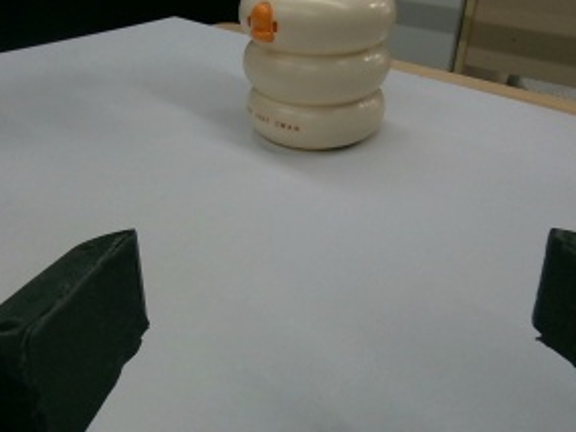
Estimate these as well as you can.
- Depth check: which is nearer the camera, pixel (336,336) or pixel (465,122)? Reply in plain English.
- Measured from the camera, the closer of pixel (336,336) and pixel (465,122) is pixel (336,336).
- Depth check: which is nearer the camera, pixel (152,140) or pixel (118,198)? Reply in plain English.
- Measured from the camera, the closer of pixel (152,140) and pixel (118,198) is pixel (118,198).
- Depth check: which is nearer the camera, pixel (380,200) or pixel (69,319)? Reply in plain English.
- Measured from the camera, the closer of pixel (380,200) and pixel (69,319) is pixel (69,319).
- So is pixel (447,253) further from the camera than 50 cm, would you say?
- No
